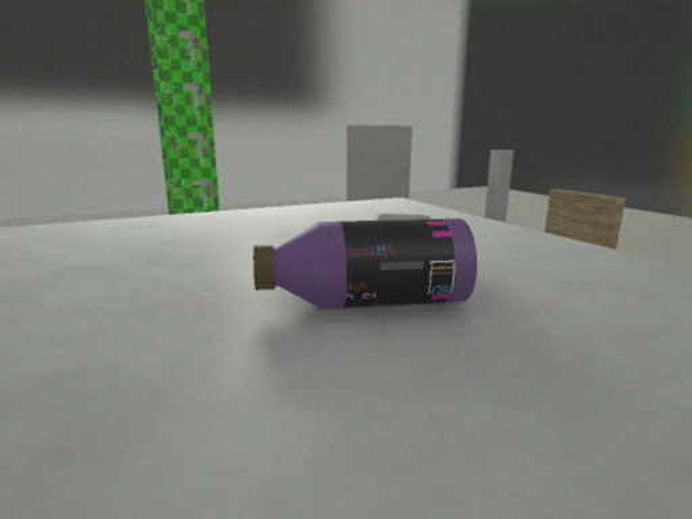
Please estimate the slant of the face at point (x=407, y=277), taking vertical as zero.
3°.
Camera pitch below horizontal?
16°.
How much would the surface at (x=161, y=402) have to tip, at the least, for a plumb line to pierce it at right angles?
0°.
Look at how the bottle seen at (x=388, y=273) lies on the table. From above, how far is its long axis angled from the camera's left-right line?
8°.
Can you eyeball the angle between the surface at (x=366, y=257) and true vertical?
25°.
